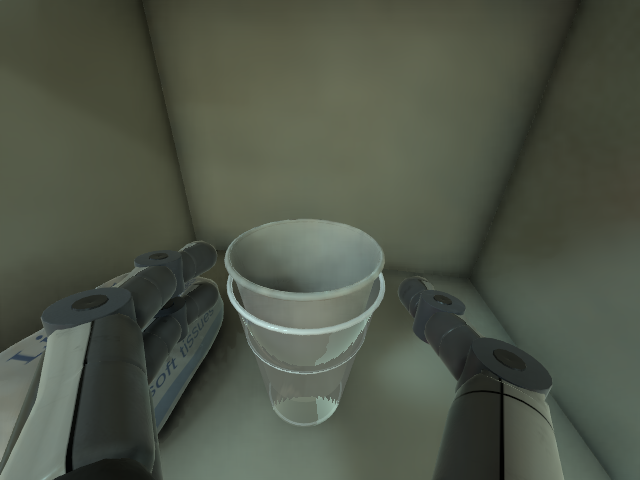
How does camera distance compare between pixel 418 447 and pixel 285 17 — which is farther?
pixel 285 17

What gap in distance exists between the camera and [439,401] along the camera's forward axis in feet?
0.521

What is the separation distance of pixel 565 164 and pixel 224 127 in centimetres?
31.3

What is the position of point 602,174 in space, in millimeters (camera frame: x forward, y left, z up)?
(148, -181, 42)

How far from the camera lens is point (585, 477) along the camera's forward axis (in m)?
0.126

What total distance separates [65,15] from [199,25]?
9.8cm

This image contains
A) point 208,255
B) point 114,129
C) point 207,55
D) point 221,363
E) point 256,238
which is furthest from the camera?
point 207,55

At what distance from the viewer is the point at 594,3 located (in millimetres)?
165

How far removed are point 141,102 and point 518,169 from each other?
377 millimetres

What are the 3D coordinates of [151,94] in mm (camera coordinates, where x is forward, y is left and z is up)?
(239, 175, 151)

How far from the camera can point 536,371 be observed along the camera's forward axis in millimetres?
68

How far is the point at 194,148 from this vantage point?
0.899 feet

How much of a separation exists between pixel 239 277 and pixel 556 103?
0.276 meters

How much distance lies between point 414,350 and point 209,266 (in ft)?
0.578

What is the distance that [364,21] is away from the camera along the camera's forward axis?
0.659ft

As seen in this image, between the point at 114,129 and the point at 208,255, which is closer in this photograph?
the point at 208,255

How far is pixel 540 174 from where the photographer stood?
0.197 metres

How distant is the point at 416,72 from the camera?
0.211 meters

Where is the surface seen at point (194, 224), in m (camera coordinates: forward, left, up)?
(0.322, 0.175, 0.022)

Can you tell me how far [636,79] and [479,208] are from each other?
13.4 centimetres

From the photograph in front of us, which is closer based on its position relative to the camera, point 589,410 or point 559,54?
point 589,410

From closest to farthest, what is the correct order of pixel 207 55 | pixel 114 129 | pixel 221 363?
pixel 221 363, pixel 114 129, pixel 207 55

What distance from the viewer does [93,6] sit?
0.182 metres
